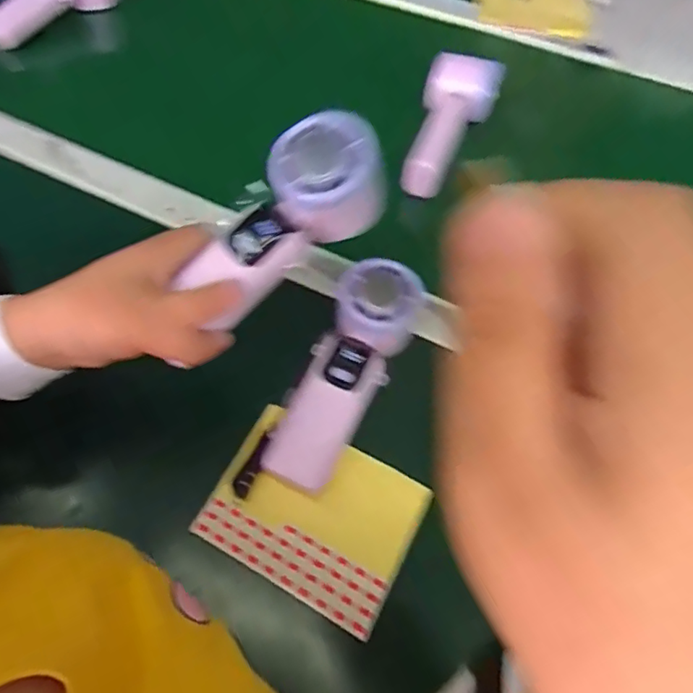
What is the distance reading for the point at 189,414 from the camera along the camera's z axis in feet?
1.41

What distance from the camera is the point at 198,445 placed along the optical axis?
43.9cm

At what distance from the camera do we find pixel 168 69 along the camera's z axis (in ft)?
2.30

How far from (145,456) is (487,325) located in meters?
0.38

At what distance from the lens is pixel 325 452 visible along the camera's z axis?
351mm

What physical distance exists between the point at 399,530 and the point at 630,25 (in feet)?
2.18

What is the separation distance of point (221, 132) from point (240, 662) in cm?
74.5

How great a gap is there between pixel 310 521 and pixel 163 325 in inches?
6.30

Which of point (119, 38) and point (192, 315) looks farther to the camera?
point (119, 38)

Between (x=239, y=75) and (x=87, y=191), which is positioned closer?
(x=87, y=191)

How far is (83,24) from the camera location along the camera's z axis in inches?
24.49

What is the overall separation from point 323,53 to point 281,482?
2.087ft

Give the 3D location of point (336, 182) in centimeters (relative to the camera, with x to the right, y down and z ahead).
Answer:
(-0.8, -8.9, 29.5)

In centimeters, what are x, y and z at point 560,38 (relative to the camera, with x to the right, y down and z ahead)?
(23.4, -34.6, 62.9)

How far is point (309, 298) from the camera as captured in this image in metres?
0.43

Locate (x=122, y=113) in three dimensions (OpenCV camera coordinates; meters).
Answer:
(-0.321, -0.332, 0.737)

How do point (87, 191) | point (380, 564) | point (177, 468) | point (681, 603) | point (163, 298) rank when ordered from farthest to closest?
point (87, 191), point (177, 468), point (380, 564), point (163, 298), point (681, 603)

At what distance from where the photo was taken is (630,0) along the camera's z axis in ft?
2.24

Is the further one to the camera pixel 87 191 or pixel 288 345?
pixel 87 191

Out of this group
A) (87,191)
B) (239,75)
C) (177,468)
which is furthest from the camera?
(239,75)

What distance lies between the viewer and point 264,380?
445 mm

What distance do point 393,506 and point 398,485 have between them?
0.01 metres

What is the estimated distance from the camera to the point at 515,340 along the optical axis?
108 mm
